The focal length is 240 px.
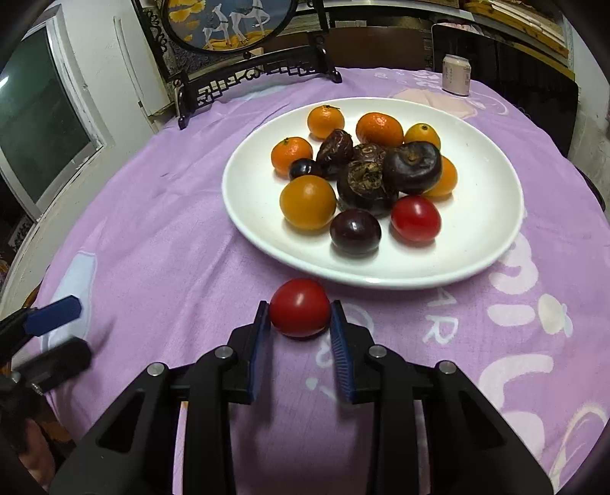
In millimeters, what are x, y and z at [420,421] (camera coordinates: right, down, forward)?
(60, 87, 83)

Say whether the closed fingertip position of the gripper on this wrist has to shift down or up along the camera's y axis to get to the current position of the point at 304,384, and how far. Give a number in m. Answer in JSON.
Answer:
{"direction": "down", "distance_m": 0.035}

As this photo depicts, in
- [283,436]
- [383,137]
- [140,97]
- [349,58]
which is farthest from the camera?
[140,97]

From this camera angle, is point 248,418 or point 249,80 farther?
point 249,80

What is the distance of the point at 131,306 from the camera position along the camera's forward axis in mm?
154

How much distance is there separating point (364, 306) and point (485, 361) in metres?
0.08

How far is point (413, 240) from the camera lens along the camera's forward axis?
13.4 cm

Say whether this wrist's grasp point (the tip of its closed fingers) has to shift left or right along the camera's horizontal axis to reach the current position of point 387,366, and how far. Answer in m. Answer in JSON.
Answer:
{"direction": "right", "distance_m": 0.028}

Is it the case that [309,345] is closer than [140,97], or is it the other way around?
[309,345]

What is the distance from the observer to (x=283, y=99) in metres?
0.39

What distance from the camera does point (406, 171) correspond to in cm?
12.5

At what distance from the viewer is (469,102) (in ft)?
0.95

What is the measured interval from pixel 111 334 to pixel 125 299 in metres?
0.04

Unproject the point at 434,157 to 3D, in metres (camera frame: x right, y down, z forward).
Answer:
(0.080, -0.055, 0.118)

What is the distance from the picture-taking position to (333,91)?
0.38 m

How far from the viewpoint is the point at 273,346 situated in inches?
4.93

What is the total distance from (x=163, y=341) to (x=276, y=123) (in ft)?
0.78

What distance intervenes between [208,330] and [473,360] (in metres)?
0.16

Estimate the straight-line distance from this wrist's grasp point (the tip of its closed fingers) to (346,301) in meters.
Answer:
0.03

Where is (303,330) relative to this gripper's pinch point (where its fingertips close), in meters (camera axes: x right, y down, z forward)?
(-0.001, 0.004, -0.017)

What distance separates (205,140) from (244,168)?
0.18m

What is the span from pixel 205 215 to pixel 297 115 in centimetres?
15.6

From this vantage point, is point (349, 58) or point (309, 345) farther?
point (349, 58)

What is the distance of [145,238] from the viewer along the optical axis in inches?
7.88

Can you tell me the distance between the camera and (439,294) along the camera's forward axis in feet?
0.40

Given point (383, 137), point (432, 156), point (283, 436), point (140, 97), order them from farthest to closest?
point (140, 97), point (383, 137), point (432, 156), point (283, 436)

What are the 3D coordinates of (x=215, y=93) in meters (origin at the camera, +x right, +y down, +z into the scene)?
(-0.214, -0.385, 0.457)
